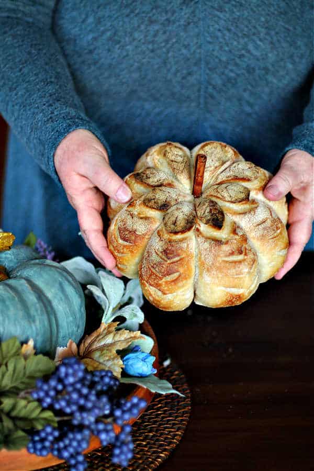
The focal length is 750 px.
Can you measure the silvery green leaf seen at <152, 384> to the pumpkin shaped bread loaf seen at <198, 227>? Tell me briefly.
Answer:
approx 18.1 cm
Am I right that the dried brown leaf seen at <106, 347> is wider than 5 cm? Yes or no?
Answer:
Yes
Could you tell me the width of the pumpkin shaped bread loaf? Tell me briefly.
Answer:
It measures about 21.0 cm.
